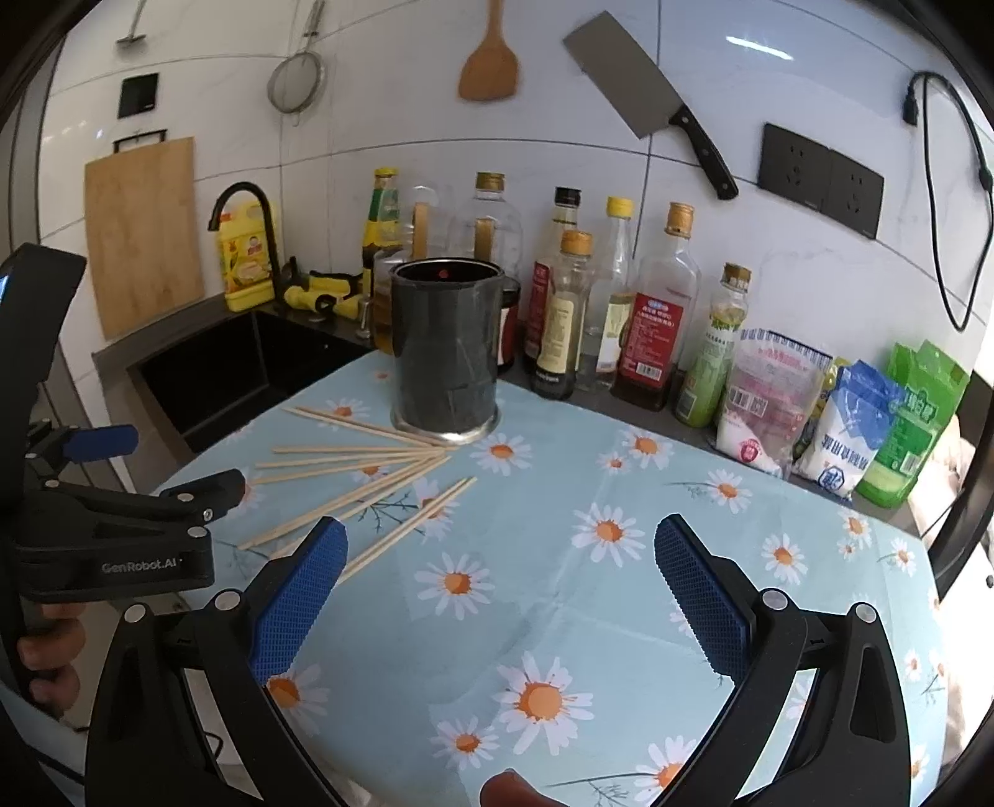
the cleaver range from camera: 12.9 inches
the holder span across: 3.9 inches
